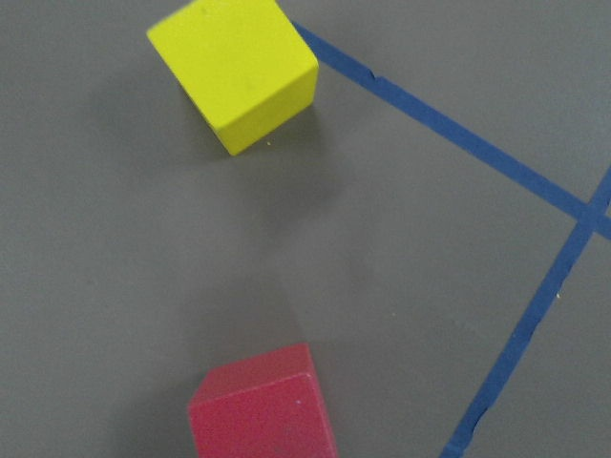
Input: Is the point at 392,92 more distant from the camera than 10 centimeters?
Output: Yes
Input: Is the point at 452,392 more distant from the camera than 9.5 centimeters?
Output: Yes
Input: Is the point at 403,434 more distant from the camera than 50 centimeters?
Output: No
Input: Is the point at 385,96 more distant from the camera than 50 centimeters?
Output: No
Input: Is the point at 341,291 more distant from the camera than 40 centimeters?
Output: No
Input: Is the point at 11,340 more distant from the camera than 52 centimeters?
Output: No
